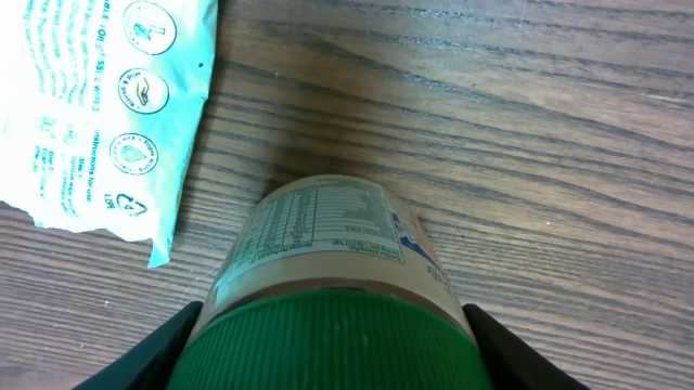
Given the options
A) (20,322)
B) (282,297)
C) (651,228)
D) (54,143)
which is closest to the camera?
(282,297)

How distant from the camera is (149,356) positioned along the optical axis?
0.063 m

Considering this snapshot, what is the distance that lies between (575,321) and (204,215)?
0.152 meters

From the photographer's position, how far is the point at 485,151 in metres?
0.119

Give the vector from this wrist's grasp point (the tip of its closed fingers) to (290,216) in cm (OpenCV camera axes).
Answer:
(-1.3, -2.9, -0.7)

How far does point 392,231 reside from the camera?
0.280 ft

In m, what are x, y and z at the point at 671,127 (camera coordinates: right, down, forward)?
(0.106, -0.022, 0.113)

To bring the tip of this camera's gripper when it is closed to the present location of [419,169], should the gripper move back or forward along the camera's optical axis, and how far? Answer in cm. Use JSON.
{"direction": "forward", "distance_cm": 2.7}

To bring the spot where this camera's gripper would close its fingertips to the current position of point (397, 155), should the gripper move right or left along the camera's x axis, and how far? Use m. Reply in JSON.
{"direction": "right", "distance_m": 0.018}

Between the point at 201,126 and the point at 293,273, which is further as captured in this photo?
the point at 201,126

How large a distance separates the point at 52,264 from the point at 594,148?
0.686 ft

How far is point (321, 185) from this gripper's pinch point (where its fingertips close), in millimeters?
39

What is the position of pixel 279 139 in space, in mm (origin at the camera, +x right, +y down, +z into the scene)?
(-22, -19, 120)

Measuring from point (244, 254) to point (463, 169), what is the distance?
7.9 cm

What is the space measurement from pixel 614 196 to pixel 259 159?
12.5 centimetres

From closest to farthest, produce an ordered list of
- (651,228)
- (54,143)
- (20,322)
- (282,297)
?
(282,297), (54,143), (651,228), (20,322)

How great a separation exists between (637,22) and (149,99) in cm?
14.4

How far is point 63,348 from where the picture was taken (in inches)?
6.17

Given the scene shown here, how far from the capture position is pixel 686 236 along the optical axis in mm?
126

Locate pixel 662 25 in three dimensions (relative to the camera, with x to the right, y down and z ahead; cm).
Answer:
(9.4, -5.0, 10.4)

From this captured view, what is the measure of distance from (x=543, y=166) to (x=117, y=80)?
0.134m

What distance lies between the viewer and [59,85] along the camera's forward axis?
94 mm

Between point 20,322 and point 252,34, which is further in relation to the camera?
point 20,322

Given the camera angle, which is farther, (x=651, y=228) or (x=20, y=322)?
(x=20, y=322)

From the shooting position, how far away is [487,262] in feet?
0.436

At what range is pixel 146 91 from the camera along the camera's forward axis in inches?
3.86

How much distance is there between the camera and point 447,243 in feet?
0.429
